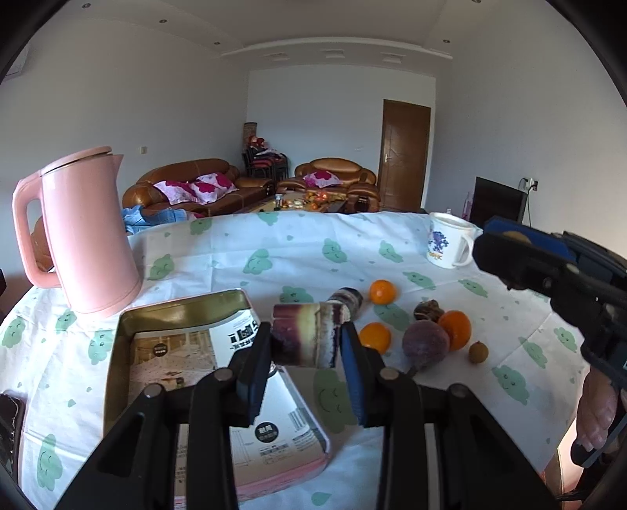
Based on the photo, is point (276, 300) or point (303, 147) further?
point (303, 147)

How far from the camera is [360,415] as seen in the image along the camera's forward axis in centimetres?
7.0

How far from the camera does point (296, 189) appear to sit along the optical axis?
3.39 m

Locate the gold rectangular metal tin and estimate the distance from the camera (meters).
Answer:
(176, 314), 0.238 meters

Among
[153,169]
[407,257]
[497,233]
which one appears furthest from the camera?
[153,169]

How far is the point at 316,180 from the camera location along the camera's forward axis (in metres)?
3.41

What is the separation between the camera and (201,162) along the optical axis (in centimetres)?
289.2

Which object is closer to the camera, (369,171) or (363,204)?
(363,204)

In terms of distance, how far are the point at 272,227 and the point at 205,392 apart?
40.5 cm

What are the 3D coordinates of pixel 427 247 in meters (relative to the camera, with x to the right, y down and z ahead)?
(0.273, -0.047, 0.493)

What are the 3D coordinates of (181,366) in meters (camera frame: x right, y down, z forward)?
(-0.127, 0.099, 0.204)

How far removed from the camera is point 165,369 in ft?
0.64

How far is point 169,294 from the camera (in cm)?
30.8

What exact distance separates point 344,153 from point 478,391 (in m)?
4.37

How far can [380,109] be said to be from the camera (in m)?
3.42

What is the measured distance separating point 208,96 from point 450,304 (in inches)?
161.54

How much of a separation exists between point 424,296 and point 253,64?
16.606ft

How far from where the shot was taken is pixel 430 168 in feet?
11.96
